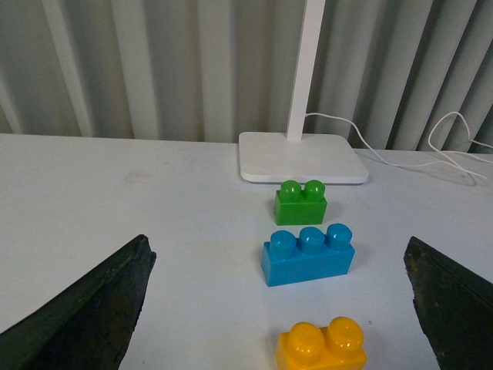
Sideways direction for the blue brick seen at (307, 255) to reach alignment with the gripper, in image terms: left.
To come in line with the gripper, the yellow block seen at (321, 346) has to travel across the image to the left.
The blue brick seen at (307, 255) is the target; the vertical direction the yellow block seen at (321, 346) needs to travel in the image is up.
